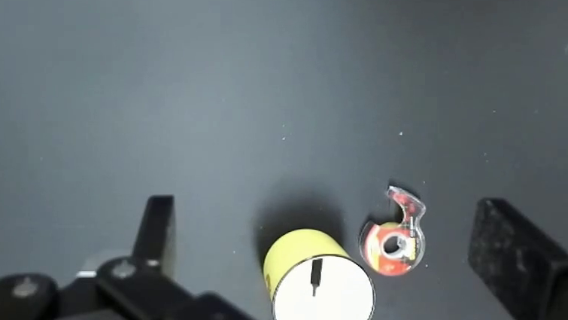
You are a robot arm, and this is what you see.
How far away does the pen located at <315, 273> sit from the point where this was shot? In millimetres, please. Reply in plain English.
=> Depth: 511 millimetres.
How far away does the point at <103, 116> sit from the point where this was shot? In millimetres, please. Reply in plain English.
=> Depth: 521 millimetres.
How far away does the point at <382, 59> sit from the point where this was shot? In millimetres, please. Reply in plain English.
=> Depth: 562 millimetres.
How far away does the point at <100, 2> sit from the point where this was shot? In millimetres, please. Reply in plain English.
=> Depth: 498 millimetres.
